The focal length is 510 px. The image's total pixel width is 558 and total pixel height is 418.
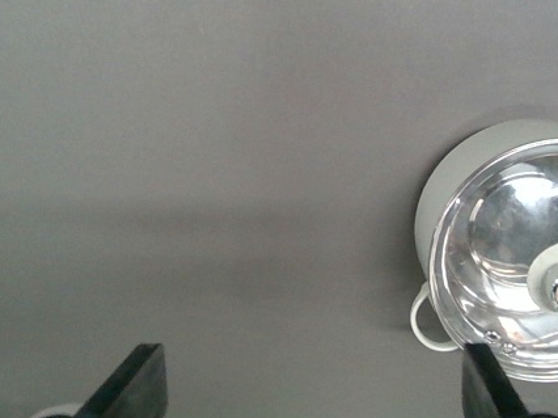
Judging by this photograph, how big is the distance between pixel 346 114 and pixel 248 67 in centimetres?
12.4

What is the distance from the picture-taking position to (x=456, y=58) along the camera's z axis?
537 mm

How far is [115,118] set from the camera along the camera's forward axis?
0.618 m

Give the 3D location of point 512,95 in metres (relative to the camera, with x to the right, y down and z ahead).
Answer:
(0.263, -0.128, 0.538)

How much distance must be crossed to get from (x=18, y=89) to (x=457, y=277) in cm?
54.5

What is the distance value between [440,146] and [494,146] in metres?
0.102

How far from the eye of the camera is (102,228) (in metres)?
0.662

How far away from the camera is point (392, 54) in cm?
54.7

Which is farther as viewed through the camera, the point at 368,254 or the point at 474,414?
the point at 368,254

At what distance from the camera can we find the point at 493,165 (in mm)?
438

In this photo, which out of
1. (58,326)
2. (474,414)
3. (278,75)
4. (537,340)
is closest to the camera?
(474,414)

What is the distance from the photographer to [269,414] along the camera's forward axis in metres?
0.707

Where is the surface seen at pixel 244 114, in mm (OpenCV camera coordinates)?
(-39, -110, 592)

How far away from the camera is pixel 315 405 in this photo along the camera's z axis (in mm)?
692

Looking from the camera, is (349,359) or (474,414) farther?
(349,359)

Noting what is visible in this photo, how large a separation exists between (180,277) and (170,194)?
0.356 ft

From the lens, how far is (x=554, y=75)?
1.721 ft
